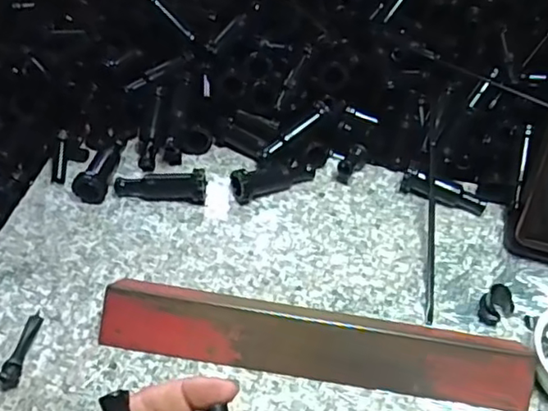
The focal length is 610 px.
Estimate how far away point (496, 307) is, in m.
0.40
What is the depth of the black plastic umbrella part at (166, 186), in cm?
44.9
